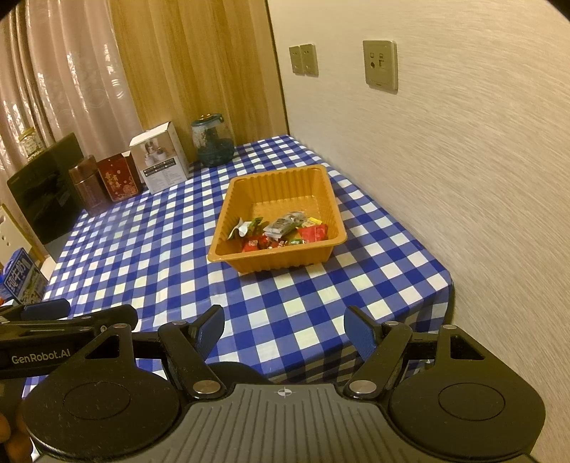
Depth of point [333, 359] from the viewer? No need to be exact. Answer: 0.34 meters
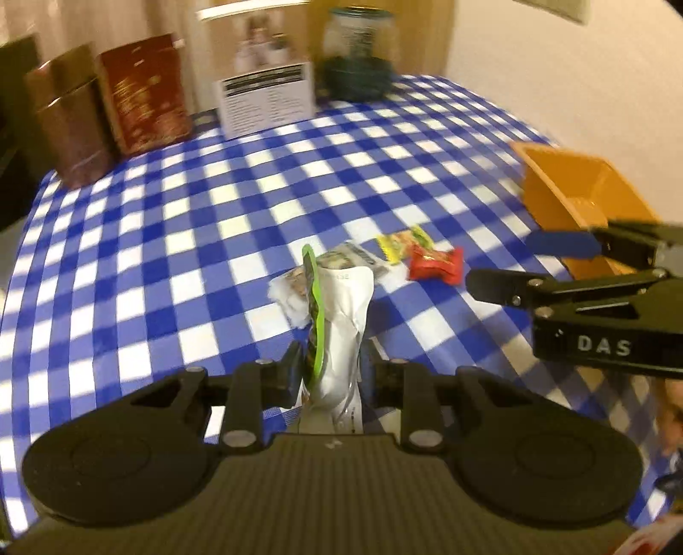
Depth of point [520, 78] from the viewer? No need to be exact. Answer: 0.45 meters
